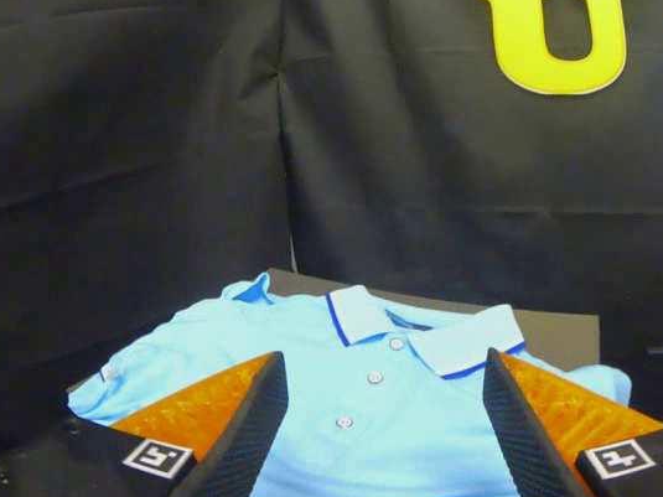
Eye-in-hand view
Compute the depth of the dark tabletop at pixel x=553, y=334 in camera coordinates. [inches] 12.1
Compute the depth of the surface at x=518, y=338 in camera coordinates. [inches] 10.4
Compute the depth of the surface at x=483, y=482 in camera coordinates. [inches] 6.1
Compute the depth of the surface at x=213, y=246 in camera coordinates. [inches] 33.5
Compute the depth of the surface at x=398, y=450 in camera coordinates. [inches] 7.2
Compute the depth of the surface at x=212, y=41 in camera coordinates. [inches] 28.3
